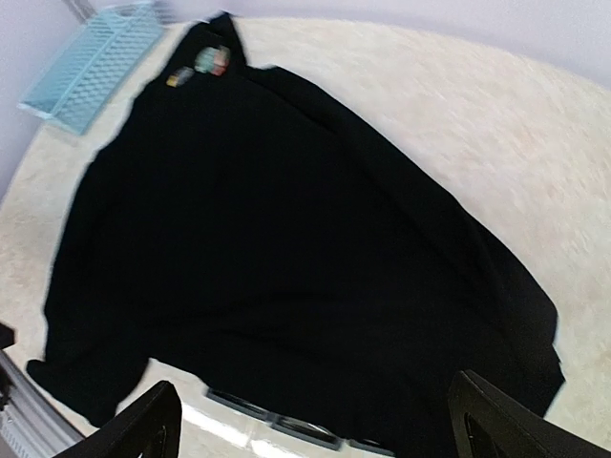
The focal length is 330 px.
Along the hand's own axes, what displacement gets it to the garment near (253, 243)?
51 millimetres to the left, 55 millimetres down and 211 millimetres forward.

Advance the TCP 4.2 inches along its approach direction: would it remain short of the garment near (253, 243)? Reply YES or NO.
YES.

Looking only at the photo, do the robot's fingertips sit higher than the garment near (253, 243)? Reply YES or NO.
NO.

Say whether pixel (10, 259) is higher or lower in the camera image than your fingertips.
Higher.

